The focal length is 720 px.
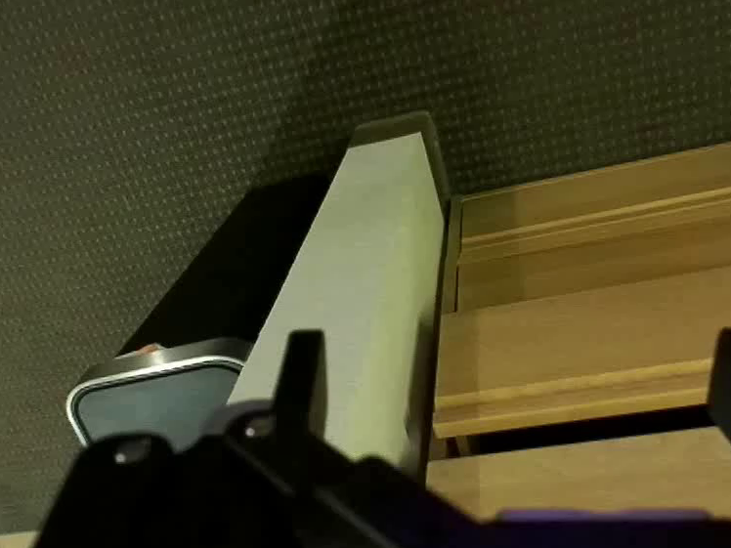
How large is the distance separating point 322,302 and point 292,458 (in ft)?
2.169

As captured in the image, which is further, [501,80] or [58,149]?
[58,149]

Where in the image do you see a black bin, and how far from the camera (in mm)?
(161, 403), 853 mm

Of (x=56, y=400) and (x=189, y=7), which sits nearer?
(x=189, y=7)

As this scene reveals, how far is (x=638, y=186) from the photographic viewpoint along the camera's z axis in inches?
47.98

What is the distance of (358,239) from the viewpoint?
2.929 ft

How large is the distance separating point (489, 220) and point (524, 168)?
0.164 m

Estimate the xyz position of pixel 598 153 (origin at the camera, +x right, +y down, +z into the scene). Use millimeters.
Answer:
(433, -223, 1321)

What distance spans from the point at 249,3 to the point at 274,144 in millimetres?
251

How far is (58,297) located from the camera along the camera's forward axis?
1.596 meters

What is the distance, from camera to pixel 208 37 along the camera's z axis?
50.98 inches

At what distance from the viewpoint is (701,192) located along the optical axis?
113.5 cm

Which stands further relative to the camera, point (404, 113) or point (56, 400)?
point (56, 400)

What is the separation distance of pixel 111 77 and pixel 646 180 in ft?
3.218

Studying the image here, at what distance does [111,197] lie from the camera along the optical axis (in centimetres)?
146.6

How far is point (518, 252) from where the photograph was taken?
112.7 cm

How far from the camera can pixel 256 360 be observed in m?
0.702

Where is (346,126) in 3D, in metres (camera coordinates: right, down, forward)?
(-0.035, -0.276, 1.347)
